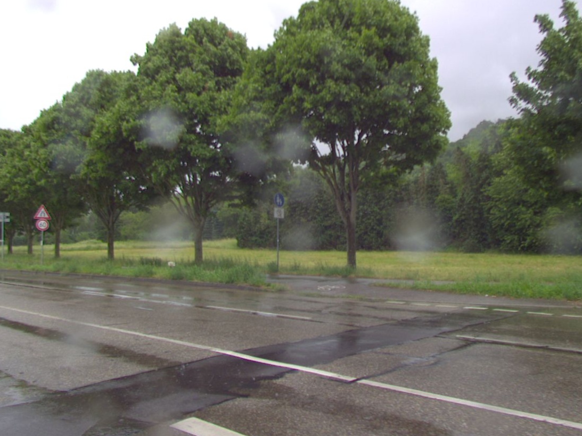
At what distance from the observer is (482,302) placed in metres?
13.1

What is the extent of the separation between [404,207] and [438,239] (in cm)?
639

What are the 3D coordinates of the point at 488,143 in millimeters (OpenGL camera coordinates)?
(18122, 6589, -48663)

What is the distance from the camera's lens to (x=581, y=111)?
1589 centimetres

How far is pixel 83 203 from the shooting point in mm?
35677

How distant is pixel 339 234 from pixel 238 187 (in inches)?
1348

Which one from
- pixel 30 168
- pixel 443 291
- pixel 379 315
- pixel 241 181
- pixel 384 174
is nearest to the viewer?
pixel 379 315

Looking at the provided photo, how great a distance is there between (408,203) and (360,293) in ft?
137

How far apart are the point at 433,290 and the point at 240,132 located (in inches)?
384

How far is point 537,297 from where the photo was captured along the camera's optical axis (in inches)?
515

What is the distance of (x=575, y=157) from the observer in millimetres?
16807

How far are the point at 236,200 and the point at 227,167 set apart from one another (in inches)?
140

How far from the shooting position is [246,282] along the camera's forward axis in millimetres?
17227

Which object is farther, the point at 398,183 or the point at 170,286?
the point at 398,183

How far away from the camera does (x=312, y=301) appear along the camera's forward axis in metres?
14.2

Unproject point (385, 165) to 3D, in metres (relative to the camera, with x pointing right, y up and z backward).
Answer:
(3.70, 1.99, -20.70)

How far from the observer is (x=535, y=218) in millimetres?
40957

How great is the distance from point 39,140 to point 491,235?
35.3 m

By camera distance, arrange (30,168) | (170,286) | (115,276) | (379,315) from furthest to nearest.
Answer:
(30,168)
(115,276)
(170,286)
(379,315)

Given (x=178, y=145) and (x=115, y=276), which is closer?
(x=115, y=276)

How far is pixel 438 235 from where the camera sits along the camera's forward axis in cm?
4912

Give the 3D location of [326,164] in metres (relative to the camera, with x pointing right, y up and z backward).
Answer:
(1.36, 1.97, -20.35)

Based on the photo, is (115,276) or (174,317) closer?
(174,317)
